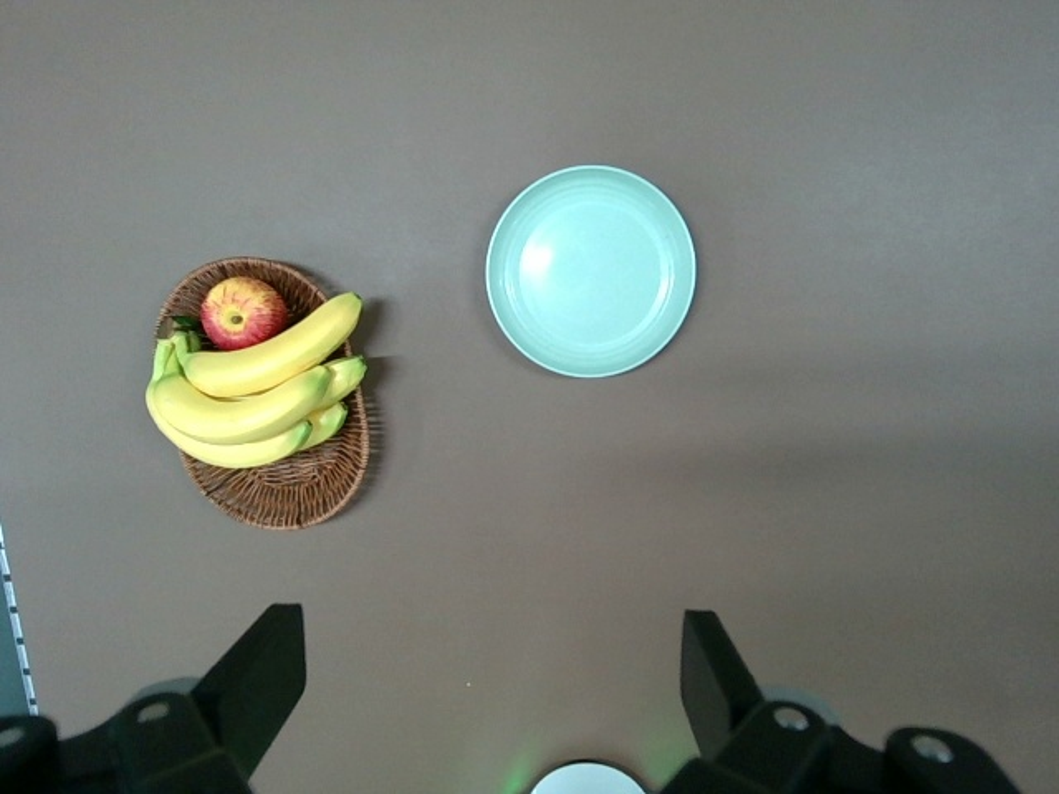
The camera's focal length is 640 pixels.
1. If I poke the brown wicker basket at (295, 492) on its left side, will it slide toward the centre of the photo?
yes
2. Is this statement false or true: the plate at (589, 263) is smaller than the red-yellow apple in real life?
false
